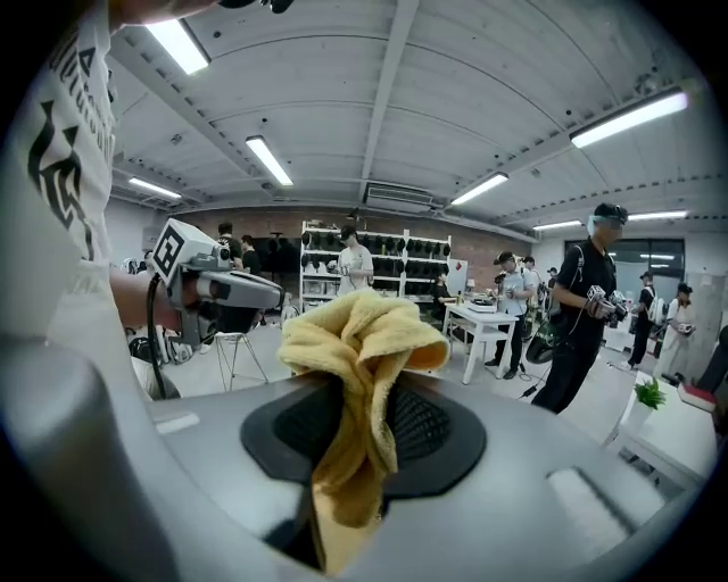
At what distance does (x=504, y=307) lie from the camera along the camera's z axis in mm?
1926

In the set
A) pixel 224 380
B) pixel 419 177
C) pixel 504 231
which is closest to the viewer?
pixel 224 380

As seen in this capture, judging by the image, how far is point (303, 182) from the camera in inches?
125.28

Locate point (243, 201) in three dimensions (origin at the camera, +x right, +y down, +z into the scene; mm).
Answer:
(-3003, -1920, 3356)

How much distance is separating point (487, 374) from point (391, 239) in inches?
112.35

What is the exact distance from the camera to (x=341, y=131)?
174.9 centimetres

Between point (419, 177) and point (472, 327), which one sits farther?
point (419, 177)

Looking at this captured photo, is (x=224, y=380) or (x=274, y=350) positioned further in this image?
(x=274, y=350)

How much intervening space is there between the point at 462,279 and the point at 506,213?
2.406 m

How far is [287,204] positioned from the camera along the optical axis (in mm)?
3558

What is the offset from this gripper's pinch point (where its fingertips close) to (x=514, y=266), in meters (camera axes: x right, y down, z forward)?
(1.886, -0.247, 1.711)

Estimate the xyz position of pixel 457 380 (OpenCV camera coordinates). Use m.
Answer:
(1.077, 1.200, 1.776)

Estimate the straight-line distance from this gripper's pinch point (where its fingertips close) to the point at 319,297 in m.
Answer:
3.394

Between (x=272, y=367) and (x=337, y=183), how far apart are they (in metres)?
3.476

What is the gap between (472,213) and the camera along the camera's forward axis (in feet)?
14.012

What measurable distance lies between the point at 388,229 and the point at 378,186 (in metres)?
1.122

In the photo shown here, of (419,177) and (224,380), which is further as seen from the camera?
(419,177)

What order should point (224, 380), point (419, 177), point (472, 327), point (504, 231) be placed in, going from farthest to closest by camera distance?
point (504, 231), point (419, 177), point (472, 327), point (224, 380)

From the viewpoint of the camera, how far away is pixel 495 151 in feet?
5.627

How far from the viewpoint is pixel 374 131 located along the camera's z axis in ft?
5.047

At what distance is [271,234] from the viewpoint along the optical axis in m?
3.403

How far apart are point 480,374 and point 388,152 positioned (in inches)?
133.41

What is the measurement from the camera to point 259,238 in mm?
3272

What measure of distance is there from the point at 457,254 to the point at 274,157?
4552 millimetres

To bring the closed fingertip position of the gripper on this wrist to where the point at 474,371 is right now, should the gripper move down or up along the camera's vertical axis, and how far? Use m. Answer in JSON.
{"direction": "down", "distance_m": 1.154}

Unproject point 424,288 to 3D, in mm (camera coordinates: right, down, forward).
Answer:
(1221, 143, 3645)

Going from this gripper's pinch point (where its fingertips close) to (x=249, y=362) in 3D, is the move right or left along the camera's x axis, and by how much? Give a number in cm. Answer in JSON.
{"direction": "left", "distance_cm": 149.5}
